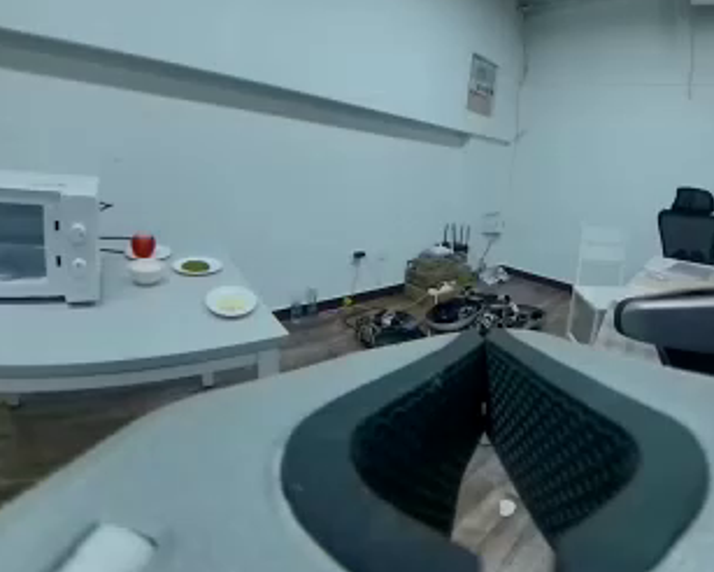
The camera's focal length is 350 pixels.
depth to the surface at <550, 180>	3.1 meters
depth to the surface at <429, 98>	2.5 meters
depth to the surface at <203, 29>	1.5 meters
